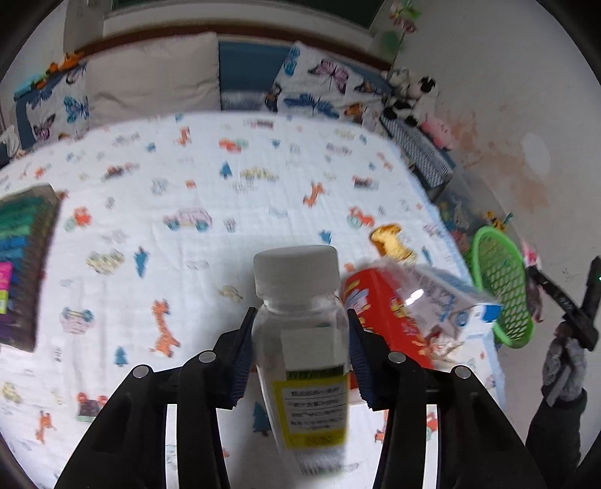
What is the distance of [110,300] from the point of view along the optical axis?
0.163 meters

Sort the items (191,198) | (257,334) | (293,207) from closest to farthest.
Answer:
1. (257,334)
2. (191,198)
3. (293,207)

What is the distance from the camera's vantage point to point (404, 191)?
1.256ft

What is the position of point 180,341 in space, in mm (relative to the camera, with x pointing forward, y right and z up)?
(170, -102, -73)

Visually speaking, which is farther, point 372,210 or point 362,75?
point 362,75

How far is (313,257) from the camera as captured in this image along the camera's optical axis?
0.094 metres

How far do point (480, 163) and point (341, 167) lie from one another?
1007mm

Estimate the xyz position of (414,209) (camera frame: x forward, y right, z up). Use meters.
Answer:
(0.364, 0.201, 0.082)

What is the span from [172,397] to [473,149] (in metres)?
1.351

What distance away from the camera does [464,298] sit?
0.172 m

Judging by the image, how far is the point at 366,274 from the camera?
196 millimetres

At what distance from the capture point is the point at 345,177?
344 millimetres

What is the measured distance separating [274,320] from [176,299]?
0.141 m

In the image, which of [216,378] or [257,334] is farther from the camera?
[257,334]

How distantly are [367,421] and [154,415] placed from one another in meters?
0.201

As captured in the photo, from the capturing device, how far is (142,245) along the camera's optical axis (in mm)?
199

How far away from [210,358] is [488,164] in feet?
4.211

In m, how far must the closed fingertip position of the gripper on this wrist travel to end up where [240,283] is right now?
0.100

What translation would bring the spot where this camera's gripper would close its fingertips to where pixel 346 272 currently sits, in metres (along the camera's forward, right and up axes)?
(0.124, 0.053, 0.017)

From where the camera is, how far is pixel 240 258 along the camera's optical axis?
0.738 feet

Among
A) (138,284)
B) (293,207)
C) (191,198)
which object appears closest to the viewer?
(138,284)

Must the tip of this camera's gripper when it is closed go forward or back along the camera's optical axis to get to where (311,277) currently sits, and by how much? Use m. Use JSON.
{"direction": "back", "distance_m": 0.039}

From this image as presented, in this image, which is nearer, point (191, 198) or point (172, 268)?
point (172, 268)

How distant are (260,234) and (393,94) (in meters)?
1.349

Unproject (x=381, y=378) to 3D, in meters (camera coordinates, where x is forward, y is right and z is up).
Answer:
(0.069, 0.028, -0.042)

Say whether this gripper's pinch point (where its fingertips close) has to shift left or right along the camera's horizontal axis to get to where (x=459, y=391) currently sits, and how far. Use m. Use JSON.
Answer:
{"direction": "right", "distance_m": 0.053}

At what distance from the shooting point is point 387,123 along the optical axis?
3.488 ft
